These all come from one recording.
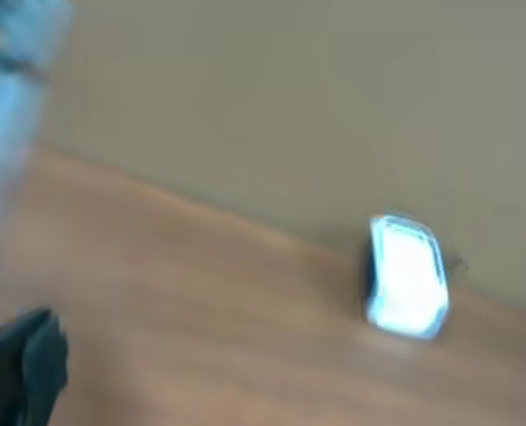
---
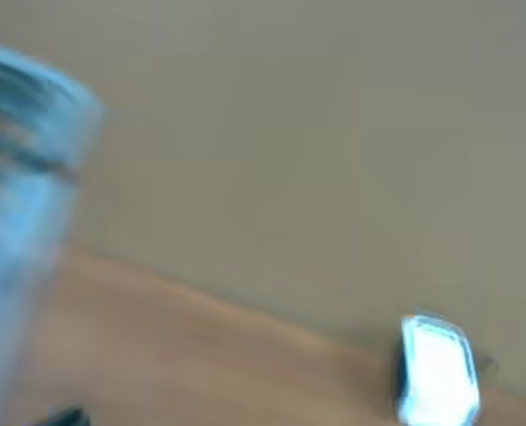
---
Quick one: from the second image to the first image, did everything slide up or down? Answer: up
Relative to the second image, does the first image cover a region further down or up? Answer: down
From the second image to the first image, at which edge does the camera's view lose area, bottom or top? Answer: top
